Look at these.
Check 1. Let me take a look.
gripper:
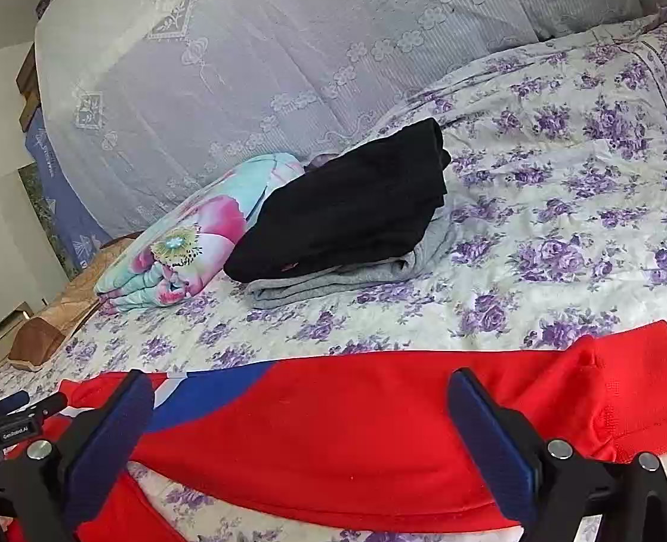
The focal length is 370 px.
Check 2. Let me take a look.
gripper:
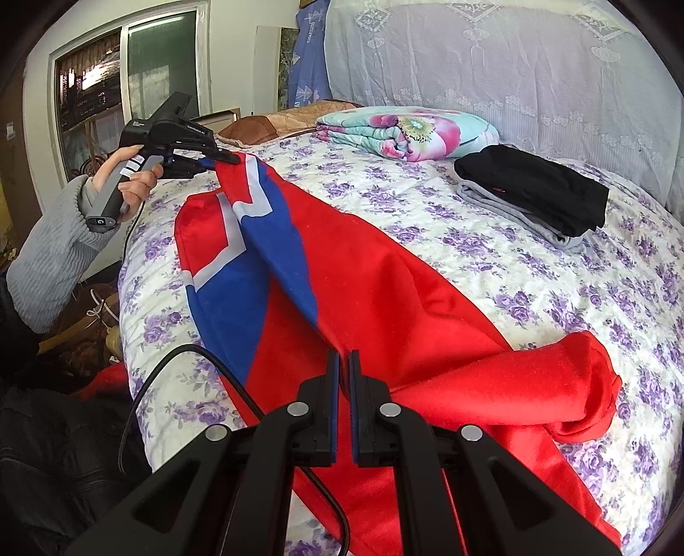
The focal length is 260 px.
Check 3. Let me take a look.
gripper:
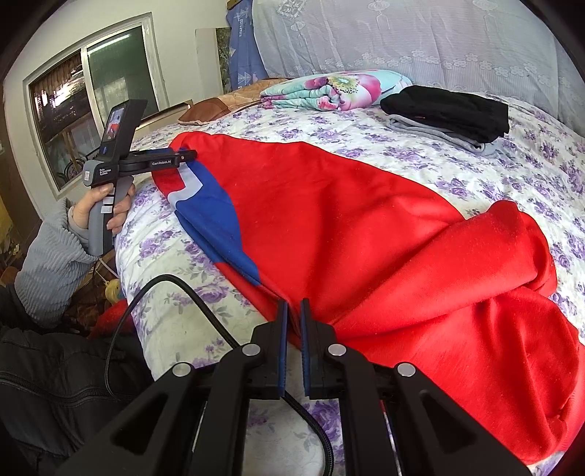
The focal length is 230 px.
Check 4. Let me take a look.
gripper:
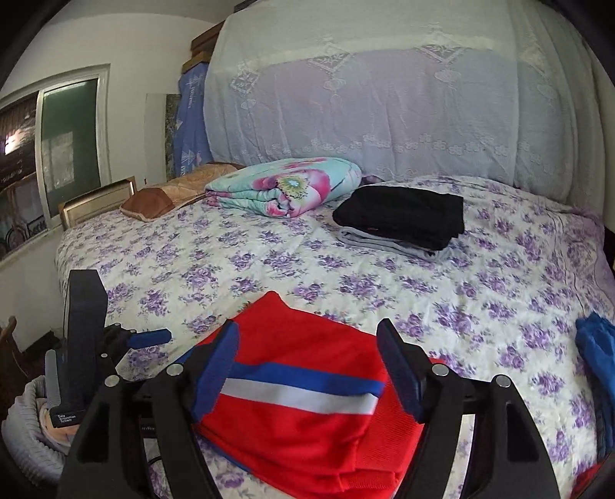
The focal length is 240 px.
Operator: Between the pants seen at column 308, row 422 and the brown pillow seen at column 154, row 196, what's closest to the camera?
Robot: the pants
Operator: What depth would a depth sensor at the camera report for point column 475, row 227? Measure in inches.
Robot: 21.4 inches
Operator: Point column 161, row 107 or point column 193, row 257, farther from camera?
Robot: point column 161, row 107
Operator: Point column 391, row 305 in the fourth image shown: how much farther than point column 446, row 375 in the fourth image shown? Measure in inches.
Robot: 9.8 inches
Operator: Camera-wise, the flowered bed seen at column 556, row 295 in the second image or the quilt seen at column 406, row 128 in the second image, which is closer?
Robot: the flowered bed
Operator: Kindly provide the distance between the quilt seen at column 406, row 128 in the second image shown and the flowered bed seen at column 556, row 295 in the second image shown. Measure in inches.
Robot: 17.9 inches
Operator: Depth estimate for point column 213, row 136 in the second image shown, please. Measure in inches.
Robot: 10.6 inches
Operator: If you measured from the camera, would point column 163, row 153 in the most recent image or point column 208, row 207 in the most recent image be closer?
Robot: point column 208, row 207 in the most recent image
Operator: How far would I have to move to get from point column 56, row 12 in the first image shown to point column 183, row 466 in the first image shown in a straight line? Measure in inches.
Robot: 60.5 inches
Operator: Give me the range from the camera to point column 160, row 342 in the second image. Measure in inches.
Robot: 6.9 inches
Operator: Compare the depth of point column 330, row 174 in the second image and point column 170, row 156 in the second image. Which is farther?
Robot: point column 330, row 174 in the second image
